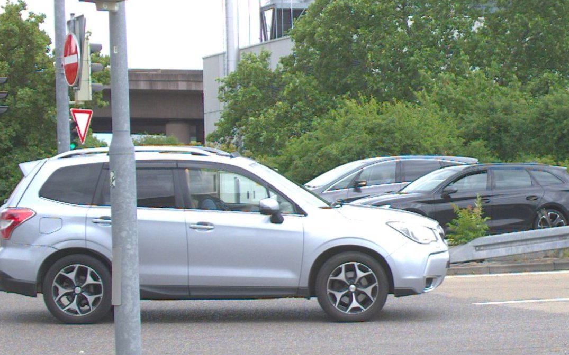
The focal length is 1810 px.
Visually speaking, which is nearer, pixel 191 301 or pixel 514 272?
pixel 191 301

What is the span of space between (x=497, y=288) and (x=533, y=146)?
32.2 m

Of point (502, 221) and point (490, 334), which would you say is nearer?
point (490, 334)

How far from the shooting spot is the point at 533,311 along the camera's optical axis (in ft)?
60.7

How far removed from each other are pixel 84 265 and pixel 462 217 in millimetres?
14410

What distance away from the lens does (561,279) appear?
76.8 ft

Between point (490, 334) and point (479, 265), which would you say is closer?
point (490, 334)

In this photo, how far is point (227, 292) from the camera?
17.5 metres

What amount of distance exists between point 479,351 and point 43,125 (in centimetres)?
4397

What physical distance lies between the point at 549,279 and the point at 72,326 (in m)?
8.13

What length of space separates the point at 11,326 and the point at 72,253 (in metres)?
0.93

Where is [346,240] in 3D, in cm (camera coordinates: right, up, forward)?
(59, -60, 1734)

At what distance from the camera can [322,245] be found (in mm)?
17350

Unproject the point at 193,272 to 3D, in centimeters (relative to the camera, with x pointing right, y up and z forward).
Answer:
(-88, -91, 1749)

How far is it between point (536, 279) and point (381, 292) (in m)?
6.74

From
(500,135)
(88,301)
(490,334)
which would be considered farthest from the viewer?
(500,135)

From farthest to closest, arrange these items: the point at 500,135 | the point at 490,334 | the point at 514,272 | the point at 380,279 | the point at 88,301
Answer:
the point at 500,135
the point at 514,272
the point at 88,301
the point at 380,279
the point at 490,334

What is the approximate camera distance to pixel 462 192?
1218 inches

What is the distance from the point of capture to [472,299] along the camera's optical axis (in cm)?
2025

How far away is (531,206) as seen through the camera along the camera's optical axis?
31.4m

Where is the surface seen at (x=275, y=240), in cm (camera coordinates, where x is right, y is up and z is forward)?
(-8, -60, 1742)

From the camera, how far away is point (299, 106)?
3140 inches

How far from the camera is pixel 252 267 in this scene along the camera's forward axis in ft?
57.2
